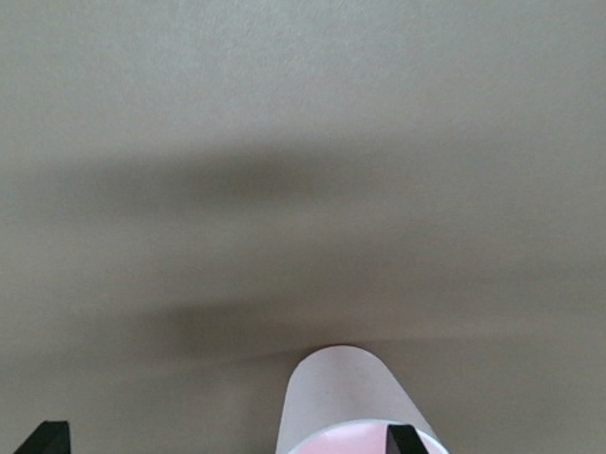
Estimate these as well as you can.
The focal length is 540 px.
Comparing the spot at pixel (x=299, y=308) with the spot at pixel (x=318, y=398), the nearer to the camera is the spot at pixel (x=318, y=398).
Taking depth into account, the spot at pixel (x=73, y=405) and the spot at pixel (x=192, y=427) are 6.5 centimetres apart.
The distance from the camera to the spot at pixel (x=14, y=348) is 26.6 centimetres.
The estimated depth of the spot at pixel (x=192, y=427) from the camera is 28.7 centimetres.
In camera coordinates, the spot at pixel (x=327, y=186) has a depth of 25.7 centimetres.
